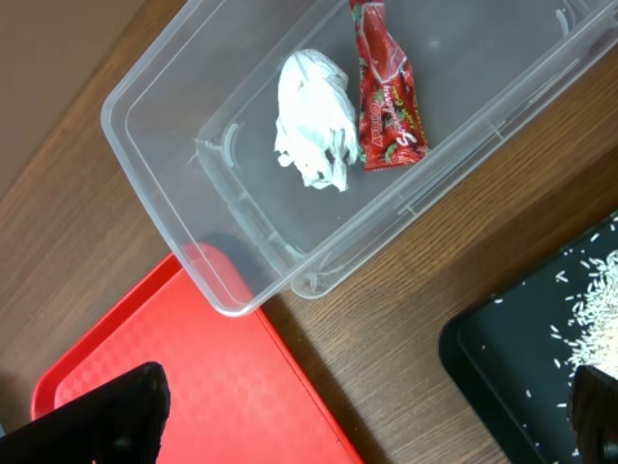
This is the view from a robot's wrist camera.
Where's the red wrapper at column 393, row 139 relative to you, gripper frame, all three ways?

right 0.7 in / up 0.1 in / forward 9.4 in

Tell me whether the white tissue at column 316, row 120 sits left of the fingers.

yes

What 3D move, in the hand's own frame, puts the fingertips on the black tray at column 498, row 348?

right 3.7 in / down 5.3 in / forward 6.7 in

